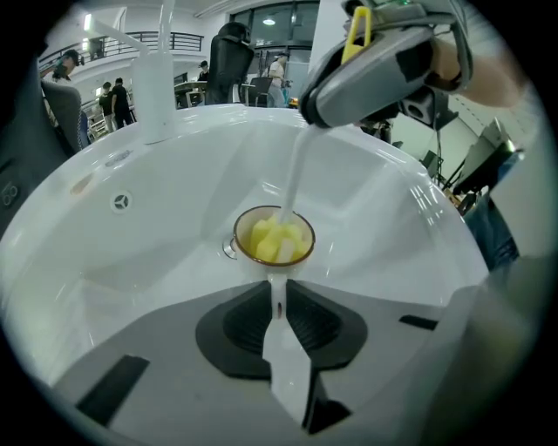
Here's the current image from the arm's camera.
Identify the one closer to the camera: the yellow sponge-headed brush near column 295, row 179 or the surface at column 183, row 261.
the yellow sponge-headed brush near column 295, row 179
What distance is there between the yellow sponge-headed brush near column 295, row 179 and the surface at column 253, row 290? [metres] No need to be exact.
approximately 0.09 metres
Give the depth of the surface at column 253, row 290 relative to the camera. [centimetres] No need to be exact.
approximately 9 centimetres
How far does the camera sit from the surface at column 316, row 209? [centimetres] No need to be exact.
approximately 27 centimetres
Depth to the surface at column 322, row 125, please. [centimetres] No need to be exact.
approximately 7 centimetres
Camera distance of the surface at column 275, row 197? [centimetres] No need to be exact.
approximately 30 centimetres
